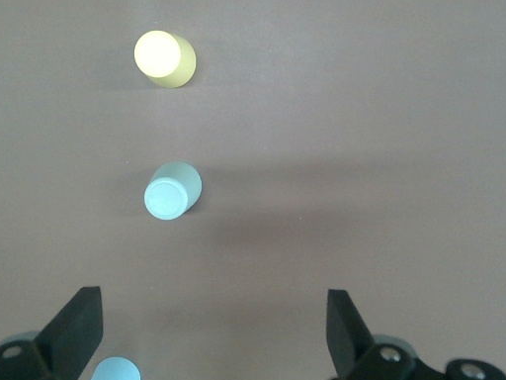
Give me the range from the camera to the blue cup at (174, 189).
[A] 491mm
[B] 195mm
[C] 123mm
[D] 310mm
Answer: [A]
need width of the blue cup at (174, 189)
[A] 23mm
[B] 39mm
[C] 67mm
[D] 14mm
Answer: [C]
